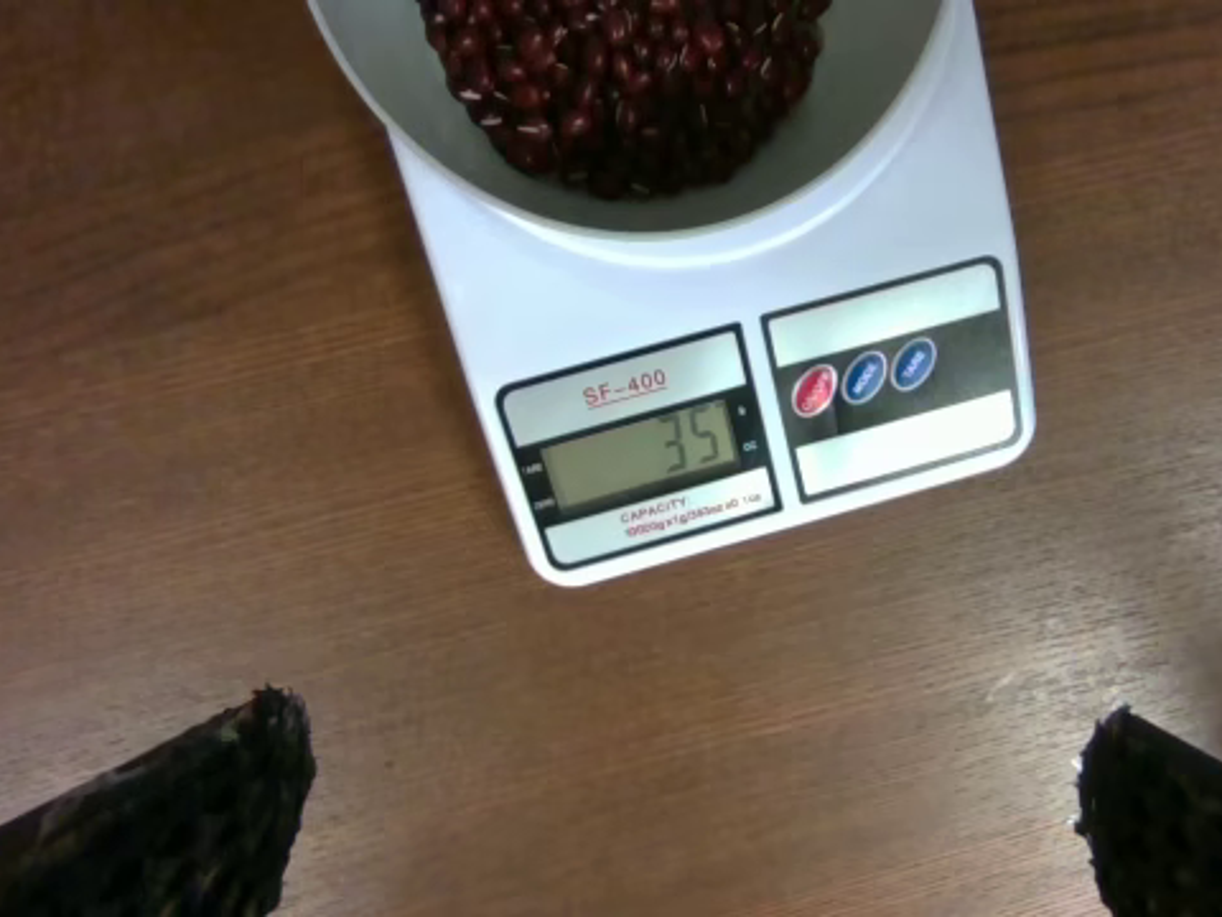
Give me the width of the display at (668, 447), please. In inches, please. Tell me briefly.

Something like 0.7 inches.

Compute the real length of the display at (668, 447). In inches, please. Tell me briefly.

I'd guess 2.0 inches.

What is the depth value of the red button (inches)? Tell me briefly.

Maybe 9.1 inches.

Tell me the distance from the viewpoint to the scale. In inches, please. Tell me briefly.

8.9 inches, roughly.

